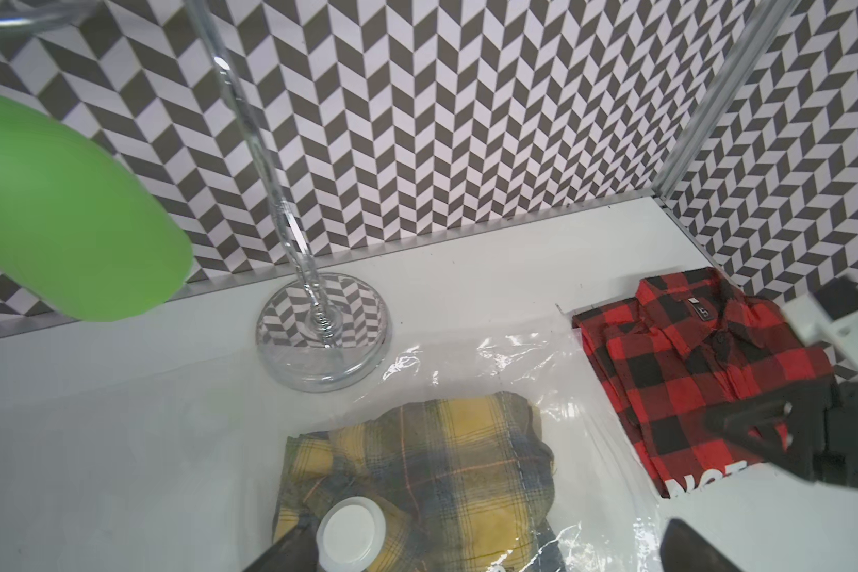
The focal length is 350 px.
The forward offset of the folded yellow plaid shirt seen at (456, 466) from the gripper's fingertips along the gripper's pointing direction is 6 inches.
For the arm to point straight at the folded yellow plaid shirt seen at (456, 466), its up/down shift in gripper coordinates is 6 inches down.
